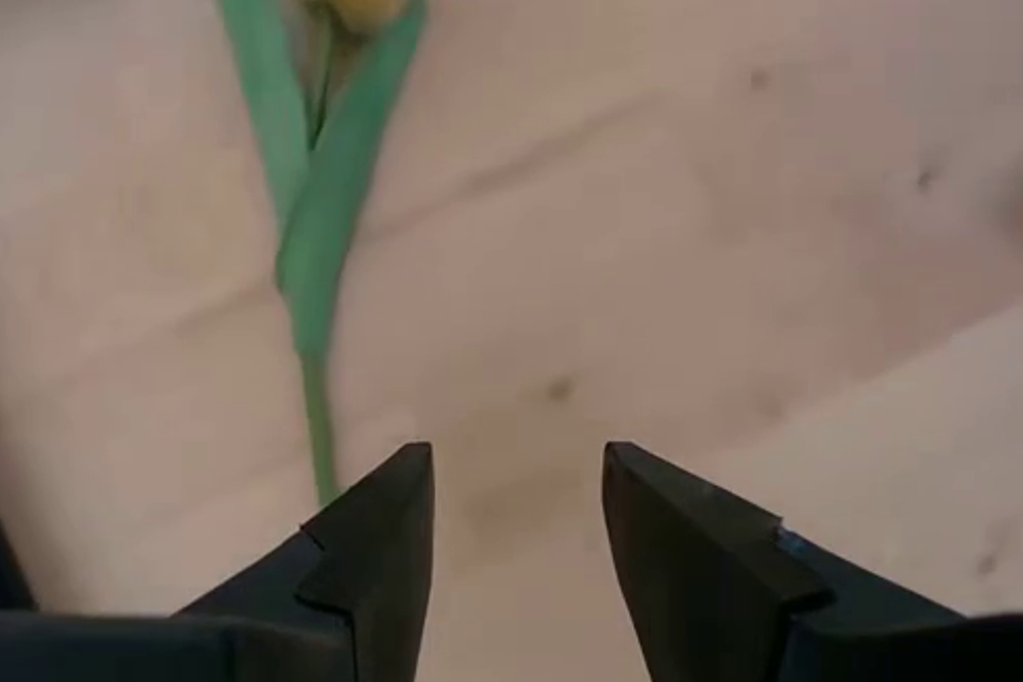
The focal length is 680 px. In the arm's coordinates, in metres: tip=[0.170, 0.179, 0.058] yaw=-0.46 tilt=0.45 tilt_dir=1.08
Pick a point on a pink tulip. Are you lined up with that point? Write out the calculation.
Pink tulip: at (321, 109)
Where the gripper would land: (492, 466)
Error right in the image ≈ -0.045 m
Error up in the image ≈ 0.095 m
Image right, in the arm's axes = (cos(yaw), sin(yaw)) = (cos(-0.46), sin(-0.46)) = (0.896, -0.444)
Image up, in the arm's axes = (-sin(yaw), cos(yaw)) = (0.444, 0.896)
Move = error right × image right + error up × image up = -0.045 × (0.896, -0.444) + 0.095 × (0.444, 0.896) = (0.002, 0.105) m
New position = tip + move = (0.170, 0.179) + (0.002, 0.105) = (0.172, 0.284) m
Distance to move = √(0.002² + 0.105²) = 0.105 m
Lined up (within 0.02 m)? 0.105 ≥ 0.02, so no
